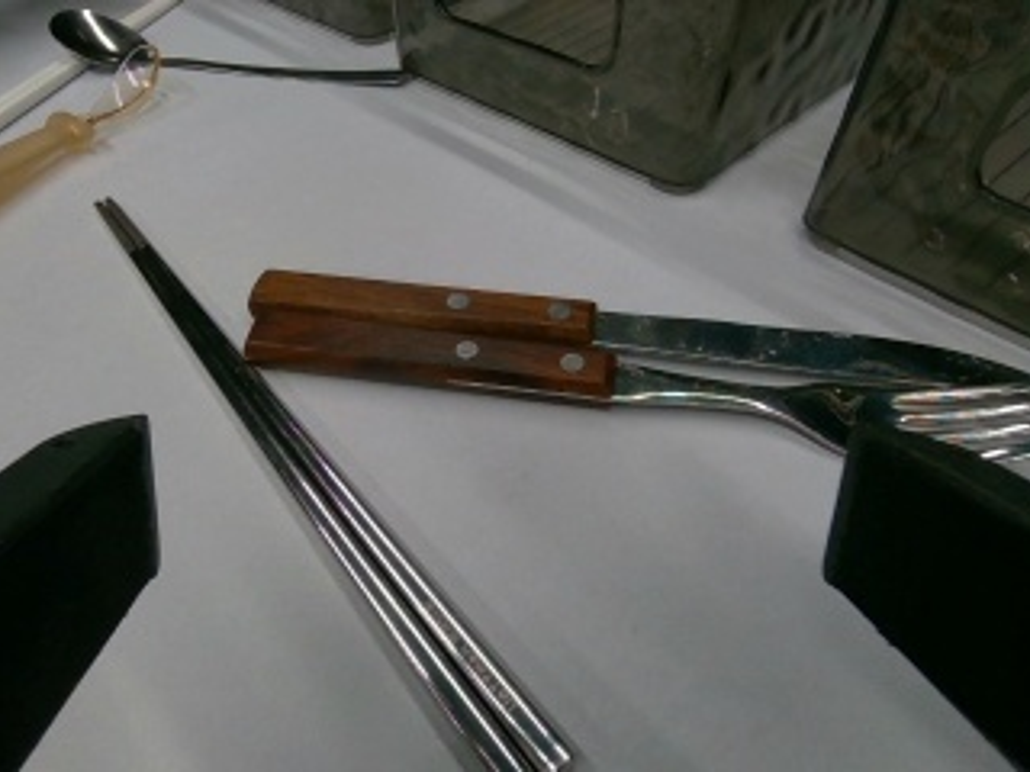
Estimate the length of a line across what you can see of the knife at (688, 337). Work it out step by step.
Actual span: about 19.5 cm
Edges: (253, 290), (1028, 375)
Apparent span = sqrt((1028 - 253)^2 + (375 - 290)^2) = 780 px
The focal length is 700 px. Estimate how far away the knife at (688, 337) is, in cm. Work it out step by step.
Distance = focal length * actual span / apparent span = 700 * 19.5 / 780 = 17.5 cm
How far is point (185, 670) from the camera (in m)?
0.142
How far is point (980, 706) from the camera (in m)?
0.072
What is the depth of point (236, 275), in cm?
22.4
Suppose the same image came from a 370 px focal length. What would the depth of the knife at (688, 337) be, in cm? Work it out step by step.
Distance = focal length * actual span / apparent span = 370 * 19.5 / 780 = 9.2 cm
